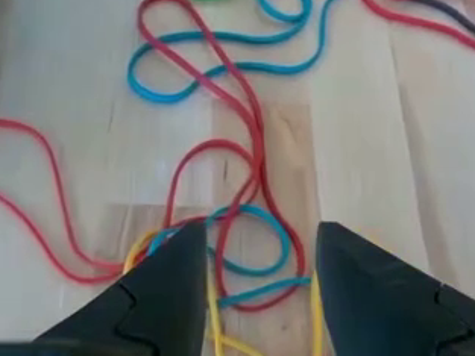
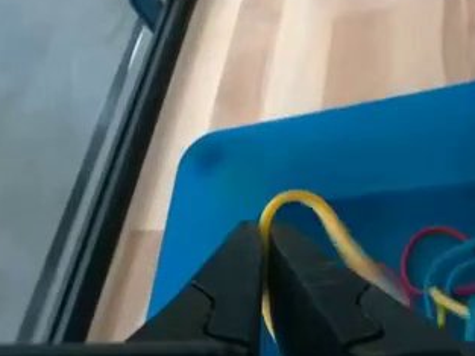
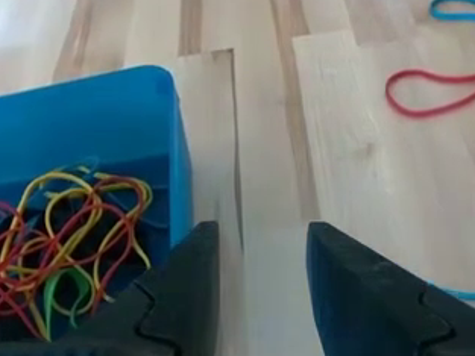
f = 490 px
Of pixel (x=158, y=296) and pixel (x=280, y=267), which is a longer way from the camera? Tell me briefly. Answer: Looks like pixel (x=280, y=267).
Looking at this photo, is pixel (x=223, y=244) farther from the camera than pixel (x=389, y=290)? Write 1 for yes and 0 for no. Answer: 1
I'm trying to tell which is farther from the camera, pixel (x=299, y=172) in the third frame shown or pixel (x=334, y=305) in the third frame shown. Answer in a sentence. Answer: Pixel (x=299, y=172) in the third frame shown is more distant.
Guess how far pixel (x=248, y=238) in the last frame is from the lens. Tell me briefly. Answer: Estimated at 0.274 meters.
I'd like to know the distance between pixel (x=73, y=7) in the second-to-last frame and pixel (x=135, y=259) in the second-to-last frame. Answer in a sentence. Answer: I get 2.719 meters.
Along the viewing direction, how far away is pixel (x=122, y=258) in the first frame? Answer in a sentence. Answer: I'd say 0.178 meters.
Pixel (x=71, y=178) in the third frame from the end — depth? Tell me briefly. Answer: Around 0.185 meters.
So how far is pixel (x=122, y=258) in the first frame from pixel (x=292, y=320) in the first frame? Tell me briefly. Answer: Somewhere around 0.066 meters.
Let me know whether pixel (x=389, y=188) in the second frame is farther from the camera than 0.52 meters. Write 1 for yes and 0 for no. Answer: 0
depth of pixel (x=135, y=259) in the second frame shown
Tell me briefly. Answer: 0.334 meters, roughly.
